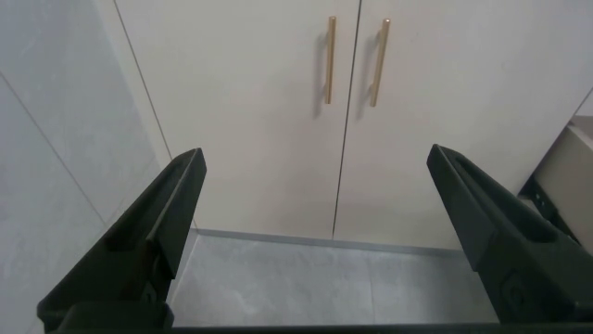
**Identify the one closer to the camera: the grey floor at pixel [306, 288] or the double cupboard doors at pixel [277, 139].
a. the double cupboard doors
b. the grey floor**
a

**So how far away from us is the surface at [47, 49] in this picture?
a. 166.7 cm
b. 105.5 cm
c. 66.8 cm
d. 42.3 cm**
d

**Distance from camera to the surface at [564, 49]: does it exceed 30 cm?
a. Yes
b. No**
a

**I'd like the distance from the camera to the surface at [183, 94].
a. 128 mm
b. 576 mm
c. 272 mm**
b

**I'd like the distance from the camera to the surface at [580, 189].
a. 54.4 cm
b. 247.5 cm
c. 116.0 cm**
a

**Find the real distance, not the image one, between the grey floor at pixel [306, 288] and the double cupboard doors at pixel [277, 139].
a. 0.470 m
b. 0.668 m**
a

